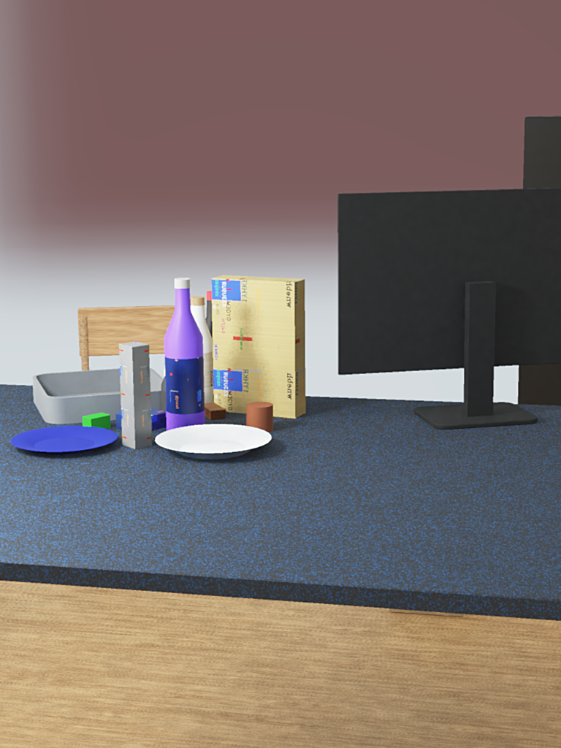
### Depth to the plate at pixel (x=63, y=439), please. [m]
2.62 m.

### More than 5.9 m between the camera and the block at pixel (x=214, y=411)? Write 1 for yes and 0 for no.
0

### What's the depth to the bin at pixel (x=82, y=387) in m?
3.02 m.

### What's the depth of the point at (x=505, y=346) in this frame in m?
2.76 m.

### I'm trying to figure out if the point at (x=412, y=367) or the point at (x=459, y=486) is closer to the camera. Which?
The point at (x=459, y=486).

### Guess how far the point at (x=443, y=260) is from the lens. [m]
2.70 m.

